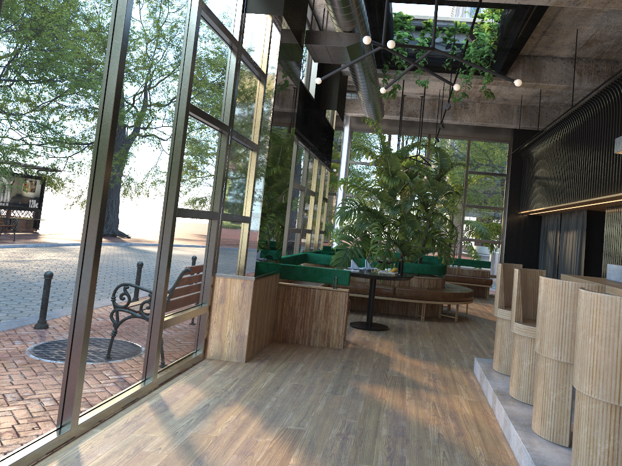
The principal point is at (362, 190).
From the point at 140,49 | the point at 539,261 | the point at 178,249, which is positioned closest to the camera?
the point at 140,49

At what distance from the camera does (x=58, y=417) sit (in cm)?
294

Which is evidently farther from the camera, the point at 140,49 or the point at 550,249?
the point at 550,249

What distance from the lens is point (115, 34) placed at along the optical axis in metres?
3.14

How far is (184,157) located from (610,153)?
556 cm

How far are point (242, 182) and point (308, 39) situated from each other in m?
2.01

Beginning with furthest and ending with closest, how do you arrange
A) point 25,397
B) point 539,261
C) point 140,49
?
point 539,261, point 140,49, point 25,397

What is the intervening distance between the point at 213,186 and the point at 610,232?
6196 mm

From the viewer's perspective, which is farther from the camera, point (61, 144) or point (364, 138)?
point (364, 138)

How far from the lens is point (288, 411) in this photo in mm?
3767

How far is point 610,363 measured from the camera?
2.44 metres

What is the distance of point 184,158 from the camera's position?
14.0ft

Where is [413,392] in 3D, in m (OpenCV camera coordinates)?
(0.43, 1.69, 4.48)

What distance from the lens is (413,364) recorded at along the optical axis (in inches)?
214

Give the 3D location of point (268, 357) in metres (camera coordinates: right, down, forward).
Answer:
(-0.90, 1.62, 5.19)

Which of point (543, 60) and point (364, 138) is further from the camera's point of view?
point (364, 138)

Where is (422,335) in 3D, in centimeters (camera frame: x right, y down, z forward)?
(79, 191, 707)

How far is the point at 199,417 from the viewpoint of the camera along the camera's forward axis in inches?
137

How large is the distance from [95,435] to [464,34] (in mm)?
8097

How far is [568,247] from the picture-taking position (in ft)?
33.4

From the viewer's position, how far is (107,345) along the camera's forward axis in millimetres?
3375

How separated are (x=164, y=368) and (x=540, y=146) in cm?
889

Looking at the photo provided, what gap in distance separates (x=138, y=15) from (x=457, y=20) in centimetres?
624
